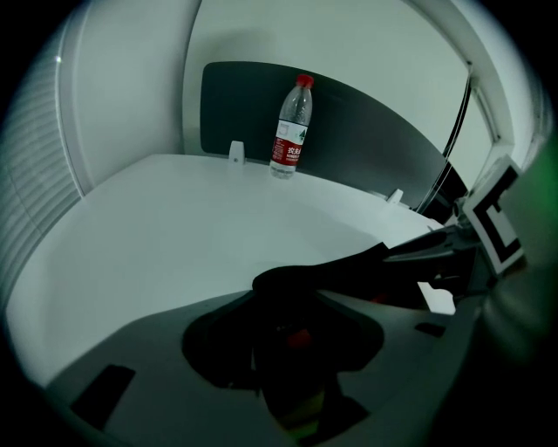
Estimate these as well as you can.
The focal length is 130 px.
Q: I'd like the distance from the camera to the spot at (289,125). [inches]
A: 8.8 in
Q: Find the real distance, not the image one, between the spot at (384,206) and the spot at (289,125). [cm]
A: 36.4 cm
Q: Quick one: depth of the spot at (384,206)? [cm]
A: 34.7 cm
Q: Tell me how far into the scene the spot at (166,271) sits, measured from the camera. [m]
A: 0.102 m
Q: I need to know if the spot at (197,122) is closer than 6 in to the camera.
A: nope
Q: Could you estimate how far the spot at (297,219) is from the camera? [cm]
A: 20.4 cm
